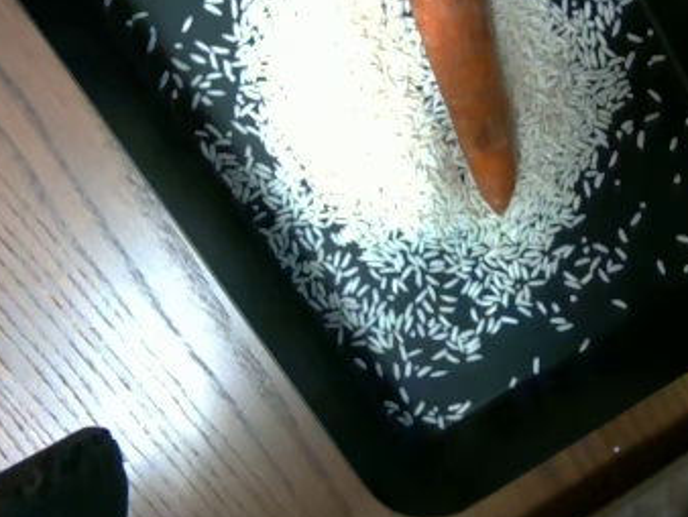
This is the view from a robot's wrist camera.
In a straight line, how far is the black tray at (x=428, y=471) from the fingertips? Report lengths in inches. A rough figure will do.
approximately 7 inches
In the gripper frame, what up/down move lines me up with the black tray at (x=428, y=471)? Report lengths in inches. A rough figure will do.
5 inches down
